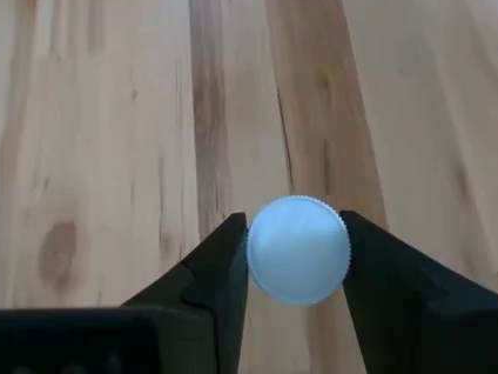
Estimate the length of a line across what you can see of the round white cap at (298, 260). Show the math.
Real size ≈ 2.6 cm
Opposite edges: (298, 196), (298, 305)
Apparent size = 305 - 196 = 109 px
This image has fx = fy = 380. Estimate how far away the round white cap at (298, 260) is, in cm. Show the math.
Depth = focal length * real size / apparent size = 380 * 2.6 / 109 = 9.1 cm
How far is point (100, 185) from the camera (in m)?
0.185
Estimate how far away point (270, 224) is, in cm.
9.4
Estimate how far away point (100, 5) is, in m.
0.219
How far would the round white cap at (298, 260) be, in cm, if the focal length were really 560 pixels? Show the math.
Depth = focal length * real size / apparent size = 560 * 2.6 / 109 = 13.4 cm
